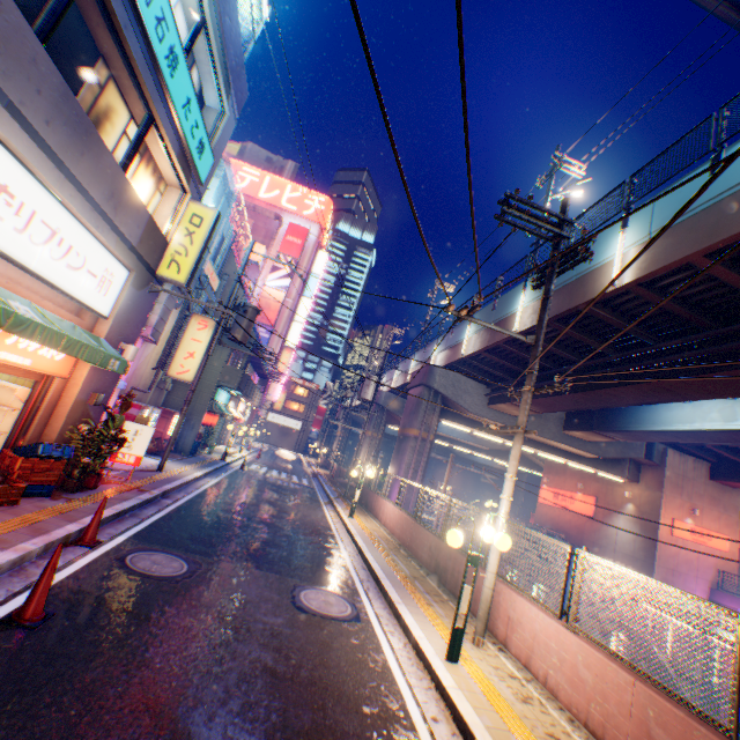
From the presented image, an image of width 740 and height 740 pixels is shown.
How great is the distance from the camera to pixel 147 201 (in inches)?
388

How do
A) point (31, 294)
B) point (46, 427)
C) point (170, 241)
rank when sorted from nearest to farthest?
point (31, 294) → point (46, 427) → point (170, 241)

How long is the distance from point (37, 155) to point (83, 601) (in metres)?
6.52

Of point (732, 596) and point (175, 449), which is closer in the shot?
point (175, 449)

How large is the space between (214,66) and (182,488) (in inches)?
508

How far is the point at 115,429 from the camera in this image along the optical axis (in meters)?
9.77

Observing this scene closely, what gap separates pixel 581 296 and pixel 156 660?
1357 centimetres

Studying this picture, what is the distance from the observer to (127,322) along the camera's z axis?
9680 millimetres

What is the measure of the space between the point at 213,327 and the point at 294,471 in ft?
55.3

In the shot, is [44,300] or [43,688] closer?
[43,688]

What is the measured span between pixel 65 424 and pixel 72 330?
8.23 feet

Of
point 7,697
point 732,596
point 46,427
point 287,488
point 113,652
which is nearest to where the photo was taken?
point 7,697

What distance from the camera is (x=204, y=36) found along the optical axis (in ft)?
30.5

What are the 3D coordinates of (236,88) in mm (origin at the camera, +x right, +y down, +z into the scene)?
(-4061, -8561, 11250)

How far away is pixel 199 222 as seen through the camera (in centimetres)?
1081

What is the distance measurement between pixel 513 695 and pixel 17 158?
1082cm

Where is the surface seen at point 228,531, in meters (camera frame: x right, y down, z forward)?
(-3.77, 4.30, 9.86)

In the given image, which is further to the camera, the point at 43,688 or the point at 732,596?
the point at 732,596

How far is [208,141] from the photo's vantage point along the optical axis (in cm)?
1055

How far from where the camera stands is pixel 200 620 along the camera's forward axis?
17.6ft

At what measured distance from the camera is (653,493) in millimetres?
24828

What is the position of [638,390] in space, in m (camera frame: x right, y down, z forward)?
(9.94, 0.75, 13.68)

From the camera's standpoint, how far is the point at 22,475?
23.9ft
